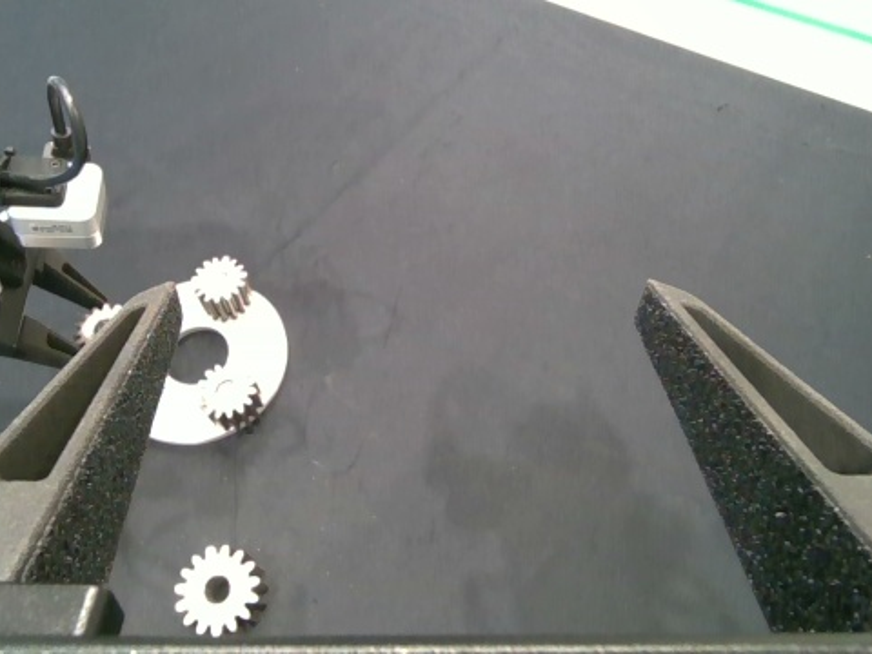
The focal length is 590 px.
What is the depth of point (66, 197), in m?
0.301
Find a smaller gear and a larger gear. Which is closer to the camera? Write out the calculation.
Smaller gear: at (220, 280), depth ≈ 43.2 cm
Larger gear: at (220, 589), depth ≈ 35.9 cm
Compare the depths: 35.9 < 43.2
Answer: larger gear
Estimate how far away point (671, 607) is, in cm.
35.7
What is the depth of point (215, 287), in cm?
43.0
